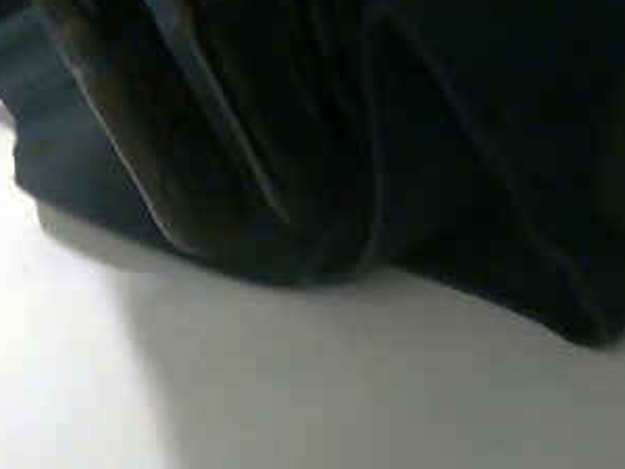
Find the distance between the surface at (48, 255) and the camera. 18.8 cm
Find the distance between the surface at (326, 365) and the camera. 14.2 cm
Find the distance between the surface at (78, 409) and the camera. 15.3 cm
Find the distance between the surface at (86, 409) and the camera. 15.2 cm
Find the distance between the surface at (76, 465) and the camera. 14.4 cm
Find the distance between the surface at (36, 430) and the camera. 15.3 cm
